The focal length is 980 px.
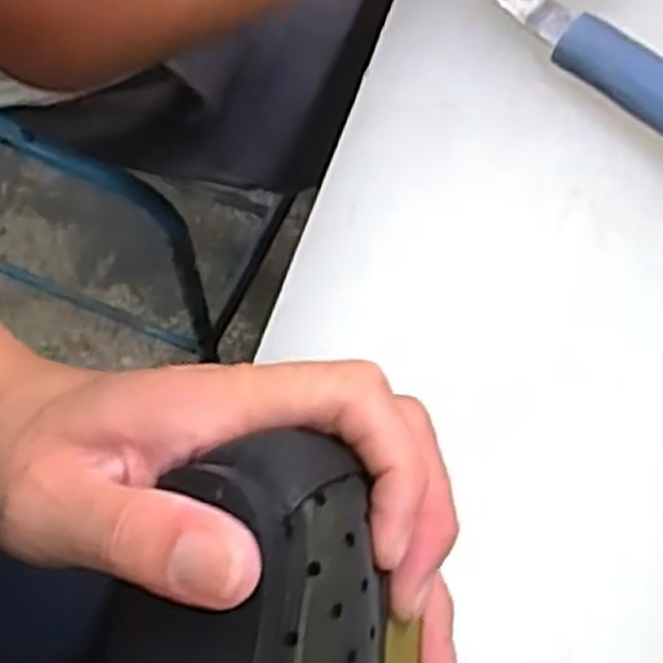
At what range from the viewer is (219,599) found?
0.235 meters

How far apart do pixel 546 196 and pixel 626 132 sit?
0.046 meters

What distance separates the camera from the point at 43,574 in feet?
1.508

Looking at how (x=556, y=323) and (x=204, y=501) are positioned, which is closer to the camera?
(x=204, y=501)

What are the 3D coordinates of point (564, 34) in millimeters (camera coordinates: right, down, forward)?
(105, -134, 441)

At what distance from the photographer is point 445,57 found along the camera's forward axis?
44.1cm

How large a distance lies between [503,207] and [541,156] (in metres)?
0.028

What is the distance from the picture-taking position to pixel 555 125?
0.435 metres

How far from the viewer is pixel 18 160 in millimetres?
1231

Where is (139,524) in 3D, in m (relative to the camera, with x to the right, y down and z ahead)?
(-0.047, 0.048, 0.242)

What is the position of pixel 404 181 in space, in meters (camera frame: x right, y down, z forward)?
(0.032, -0.066, 0.428)

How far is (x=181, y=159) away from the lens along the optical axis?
672 mm

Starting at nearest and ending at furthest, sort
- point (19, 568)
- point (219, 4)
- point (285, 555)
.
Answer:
point (285, 555) < point (219, 4) < point (19, 568)

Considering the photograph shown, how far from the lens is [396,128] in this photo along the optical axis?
1.407 feet

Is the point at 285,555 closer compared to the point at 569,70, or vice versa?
the point at 285,555

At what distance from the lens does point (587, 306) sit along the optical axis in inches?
17.03

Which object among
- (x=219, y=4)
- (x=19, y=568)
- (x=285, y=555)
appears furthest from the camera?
(x=19, y=568)

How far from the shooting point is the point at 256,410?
0.896 ft

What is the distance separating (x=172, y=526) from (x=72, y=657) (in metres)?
0.238

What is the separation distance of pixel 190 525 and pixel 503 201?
24.3 centimetres

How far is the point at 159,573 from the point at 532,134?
0.276 meters

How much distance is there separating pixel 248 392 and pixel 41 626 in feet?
0.772
